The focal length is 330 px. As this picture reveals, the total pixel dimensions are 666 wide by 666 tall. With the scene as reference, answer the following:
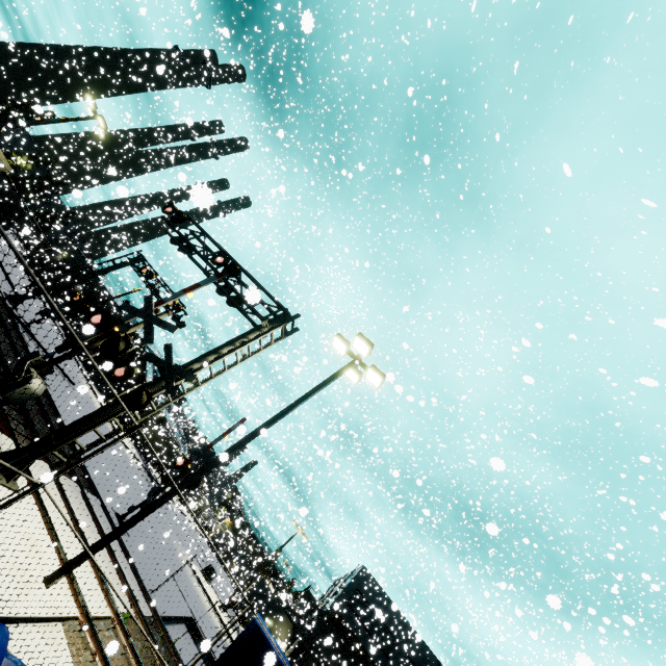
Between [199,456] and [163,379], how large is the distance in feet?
32.8

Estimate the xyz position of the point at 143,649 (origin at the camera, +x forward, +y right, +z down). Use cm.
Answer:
(1014, -578, 965)

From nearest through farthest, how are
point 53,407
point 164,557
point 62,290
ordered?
point 53,407 < point 164,557 < point 62,290

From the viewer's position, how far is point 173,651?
11984 millimetres

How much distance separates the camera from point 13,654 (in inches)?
215

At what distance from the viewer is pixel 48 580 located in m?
7.16

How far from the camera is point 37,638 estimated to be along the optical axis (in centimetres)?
623

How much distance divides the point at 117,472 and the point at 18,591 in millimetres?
21888

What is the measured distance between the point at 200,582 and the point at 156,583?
19.2m

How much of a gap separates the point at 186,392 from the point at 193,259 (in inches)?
260

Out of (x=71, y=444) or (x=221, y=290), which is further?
(x=71, y=444)

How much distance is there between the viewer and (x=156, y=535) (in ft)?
82.2

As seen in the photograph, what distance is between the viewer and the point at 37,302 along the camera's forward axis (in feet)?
139

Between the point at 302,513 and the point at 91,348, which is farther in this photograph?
the point at 91,348

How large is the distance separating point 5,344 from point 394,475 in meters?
19.3

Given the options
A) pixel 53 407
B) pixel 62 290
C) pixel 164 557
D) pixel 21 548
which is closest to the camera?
pixel 21 548

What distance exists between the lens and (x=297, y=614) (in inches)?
3063

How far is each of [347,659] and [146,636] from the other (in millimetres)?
44265

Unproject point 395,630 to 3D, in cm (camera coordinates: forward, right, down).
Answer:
(3941, 745, 3516)

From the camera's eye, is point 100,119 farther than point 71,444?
Yes

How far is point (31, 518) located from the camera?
8.22m

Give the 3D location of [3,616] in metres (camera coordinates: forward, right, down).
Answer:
(5.62, -5.56, 4.79)

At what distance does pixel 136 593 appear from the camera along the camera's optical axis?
1228 cm
